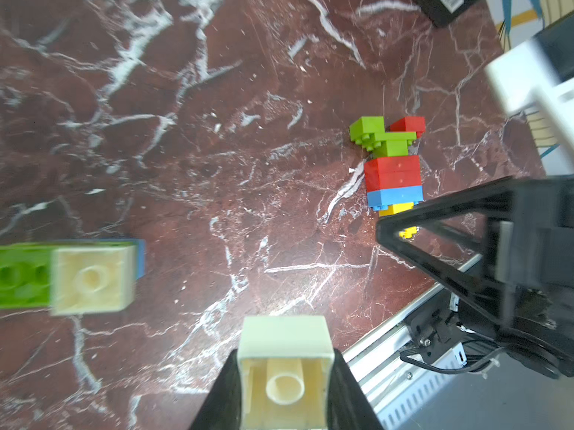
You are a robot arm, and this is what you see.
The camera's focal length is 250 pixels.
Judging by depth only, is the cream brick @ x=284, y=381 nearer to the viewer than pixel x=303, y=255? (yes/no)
yes
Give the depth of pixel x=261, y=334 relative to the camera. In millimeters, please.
88 mm
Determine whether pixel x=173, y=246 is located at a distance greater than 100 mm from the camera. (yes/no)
yes
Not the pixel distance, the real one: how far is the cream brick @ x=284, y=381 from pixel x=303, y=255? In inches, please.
9.4 in
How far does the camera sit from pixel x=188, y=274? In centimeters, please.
28.2 cm
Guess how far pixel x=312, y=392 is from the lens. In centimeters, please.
8.2 cm
